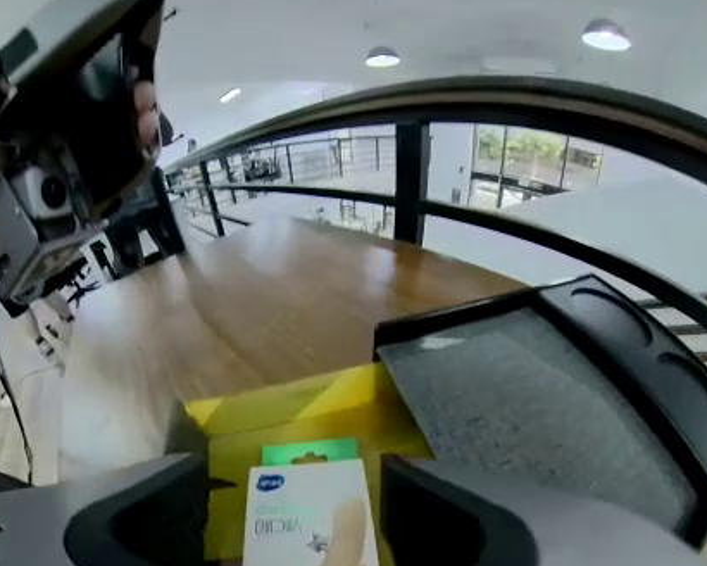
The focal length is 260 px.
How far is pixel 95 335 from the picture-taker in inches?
9.97

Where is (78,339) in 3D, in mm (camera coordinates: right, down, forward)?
(-402, 68, 246)

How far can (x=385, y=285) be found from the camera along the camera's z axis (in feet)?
1.129

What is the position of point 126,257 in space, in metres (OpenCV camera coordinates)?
(-1.161, -0.181, 1.053)

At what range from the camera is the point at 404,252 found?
1.410 feet

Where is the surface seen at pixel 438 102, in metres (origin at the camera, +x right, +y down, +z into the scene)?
(0.143, -0.283, 0.390)

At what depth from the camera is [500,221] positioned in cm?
43.2

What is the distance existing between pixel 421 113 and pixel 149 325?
53.5cm

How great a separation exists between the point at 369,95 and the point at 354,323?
0.435m

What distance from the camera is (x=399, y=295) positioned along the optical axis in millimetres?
324

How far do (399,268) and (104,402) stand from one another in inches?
15.73

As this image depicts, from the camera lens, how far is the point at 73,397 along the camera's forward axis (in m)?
0.161

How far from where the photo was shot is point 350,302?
0.310 meters

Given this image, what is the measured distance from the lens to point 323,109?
539mm

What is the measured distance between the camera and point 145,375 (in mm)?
200

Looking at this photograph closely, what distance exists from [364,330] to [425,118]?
1.257 ft
